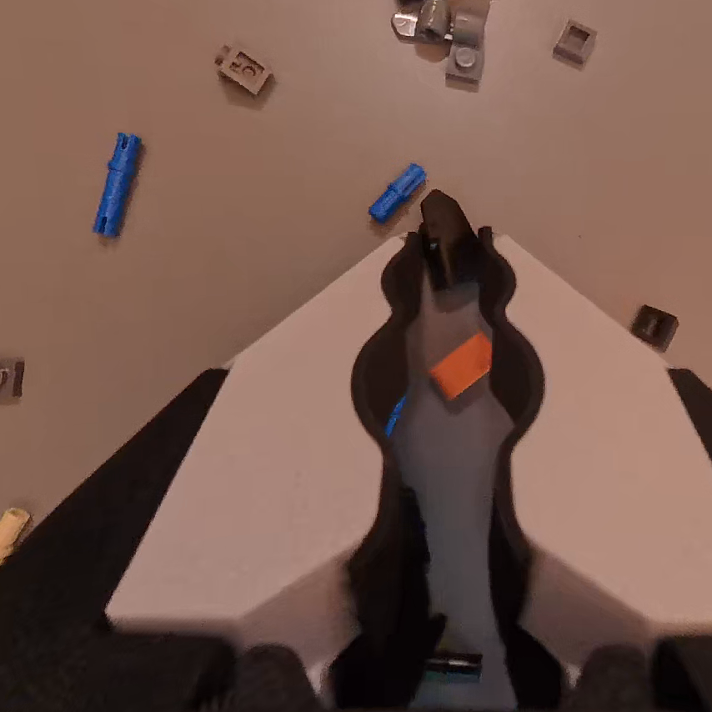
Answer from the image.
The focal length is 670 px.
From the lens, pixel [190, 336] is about 16 cm away.
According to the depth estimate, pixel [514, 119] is 15 cm from the camera.
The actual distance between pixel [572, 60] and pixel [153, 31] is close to 10 cm.
